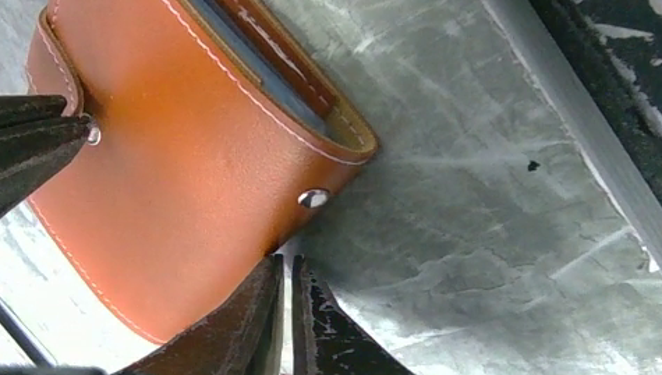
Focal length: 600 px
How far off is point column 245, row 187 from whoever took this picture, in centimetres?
13 cm
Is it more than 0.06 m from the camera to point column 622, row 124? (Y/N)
Y
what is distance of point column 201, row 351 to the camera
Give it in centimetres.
9 cm
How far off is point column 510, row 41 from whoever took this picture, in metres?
0.10 m
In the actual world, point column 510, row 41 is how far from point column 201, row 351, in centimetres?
7 cm
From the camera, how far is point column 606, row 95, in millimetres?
97 mm
